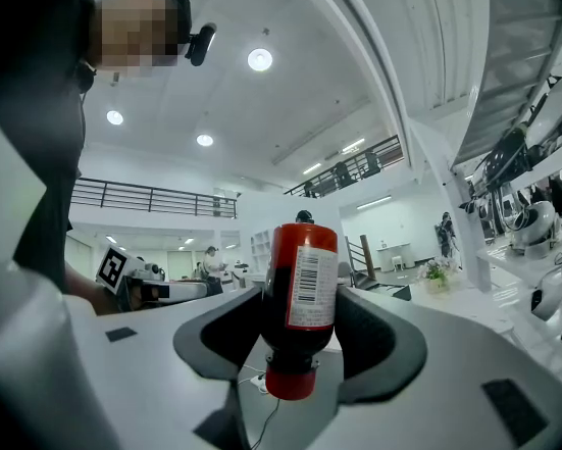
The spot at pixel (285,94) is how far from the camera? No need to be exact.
3.9 metres
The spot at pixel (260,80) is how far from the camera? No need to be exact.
3.4 metres
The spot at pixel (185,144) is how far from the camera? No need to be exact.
5.1 metres
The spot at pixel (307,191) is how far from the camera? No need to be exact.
5.6 metres
